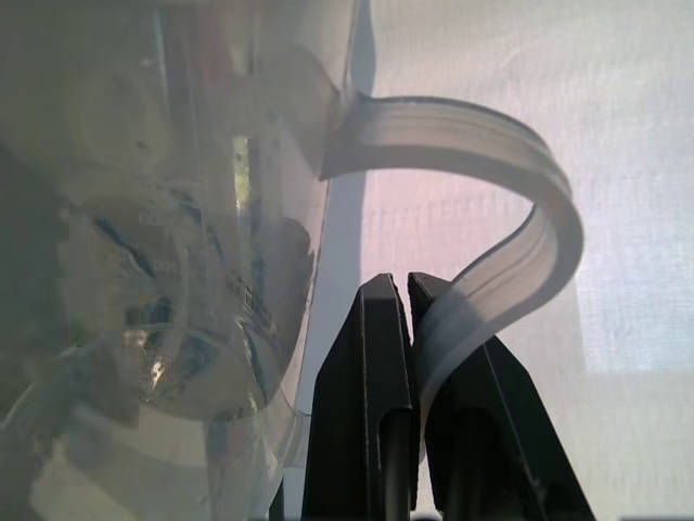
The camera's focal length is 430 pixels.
The point at <455, 478> appears at a camera distance of 0.07 m.
The 3D distance between the point at <347, 360> and the point at <371, 306> comes to 0.01 m.
The point at <347, 360> has a depth from the camera of 0.07 m.
The camera sees the point at <371, 306> at a depth of 0.07 m.
The real-world distance between the point at <362, 391> and the point at <360, 327> is approximately 0.01 m.
Judging by eye, the point at <360, 327> is 0.07 m from the camera.
Along the camera's viewing axis, the point at <538, 426> is 0.06 m out.
